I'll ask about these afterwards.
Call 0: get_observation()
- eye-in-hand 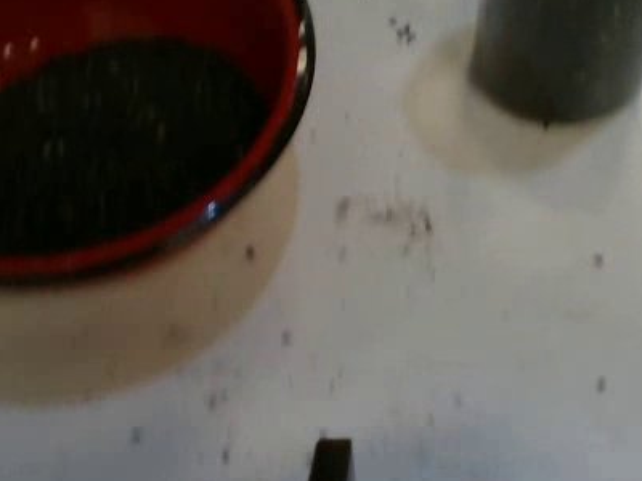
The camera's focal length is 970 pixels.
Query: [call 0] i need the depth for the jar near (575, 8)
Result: The camera is separated from the jar near (575, 8) by 0.317 meters.
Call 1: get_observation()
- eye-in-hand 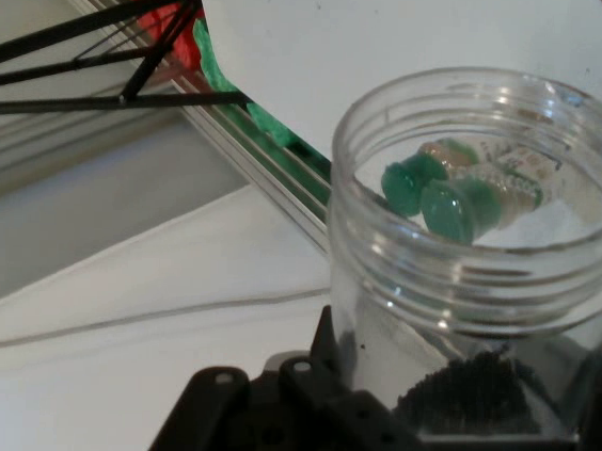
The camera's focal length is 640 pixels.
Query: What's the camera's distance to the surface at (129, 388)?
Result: The surface at (129, 388) lies at roughly 0.716 meters from the camera.
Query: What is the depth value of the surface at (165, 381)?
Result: The camera is separated from the surface at (165, 381) by 0.718 meters.
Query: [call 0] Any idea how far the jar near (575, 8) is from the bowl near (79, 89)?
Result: Straight-line distance, the jar near (575, 8) to the bowl near (79, 89): 0.182 meters.
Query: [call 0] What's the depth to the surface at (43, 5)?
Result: Relative to the camera, the surface at (43, 5) sits at a depth of 0.370 meters.
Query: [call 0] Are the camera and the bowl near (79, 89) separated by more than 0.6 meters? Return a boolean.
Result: False
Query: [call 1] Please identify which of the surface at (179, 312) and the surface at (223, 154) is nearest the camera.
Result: Between the surface at (179, 312) and the surface at (223, 154), the one more in the foreground is the surface at (179, 312).
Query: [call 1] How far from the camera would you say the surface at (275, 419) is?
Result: By my estimate, the surface at (275, 419) is 0.131 meters from the camera.
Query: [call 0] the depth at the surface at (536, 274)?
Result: The distance from the camera to the surface at (536, 274) is 0.326 meters.
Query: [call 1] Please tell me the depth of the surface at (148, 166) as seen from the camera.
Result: Relative to the camera, the surface at (148, 166) sits at a depth of 1.031 meters.
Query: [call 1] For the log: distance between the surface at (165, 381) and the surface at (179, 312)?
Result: A straight line from the surface at (165, 381) to the surface at (179, 312) would be 0.097 meters long.
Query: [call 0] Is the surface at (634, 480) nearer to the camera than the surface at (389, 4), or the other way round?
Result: Out of the surface at (389, 4) and the surface at (634, 480), closest to the camera is the surface at (634, 480).
